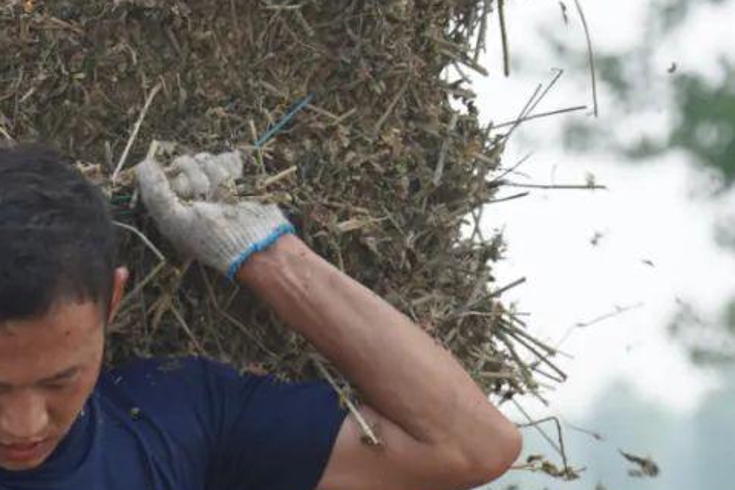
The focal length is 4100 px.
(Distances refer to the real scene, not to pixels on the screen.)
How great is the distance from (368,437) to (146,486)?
1.40 feet

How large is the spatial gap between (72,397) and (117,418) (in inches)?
24.2

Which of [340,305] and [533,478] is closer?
[340,305]

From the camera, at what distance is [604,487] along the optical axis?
28.8 ft

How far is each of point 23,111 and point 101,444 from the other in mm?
1046

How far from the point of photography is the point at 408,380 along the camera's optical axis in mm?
7409

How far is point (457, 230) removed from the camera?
330 inches

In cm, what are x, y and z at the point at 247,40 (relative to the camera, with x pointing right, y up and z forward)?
(-24, 41, 825)

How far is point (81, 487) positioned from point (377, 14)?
1470 mm

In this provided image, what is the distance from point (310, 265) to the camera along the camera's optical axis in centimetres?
758

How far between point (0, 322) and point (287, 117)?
164 cm

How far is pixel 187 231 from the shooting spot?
764cm

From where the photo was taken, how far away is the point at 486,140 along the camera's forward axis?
854 centimetres

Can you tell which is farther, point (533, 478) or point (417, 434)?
point (533, 478)

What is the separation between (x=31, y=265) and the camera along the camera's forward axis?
6667 millimetres

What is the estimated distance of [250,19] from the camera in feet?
27.0

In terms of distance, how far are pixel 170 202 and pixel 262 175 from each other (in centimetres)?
35

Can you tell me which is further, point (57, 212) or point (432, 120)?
point (432, 120)

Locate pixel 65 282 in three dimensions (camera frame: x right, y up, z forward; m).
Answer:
(-0.50, -0.06, 6.71)

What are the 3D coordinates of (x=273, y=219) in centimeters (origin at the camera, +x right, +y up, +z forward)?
(-18, 5, 765)

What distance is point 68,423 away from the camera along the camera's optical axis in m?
6.91
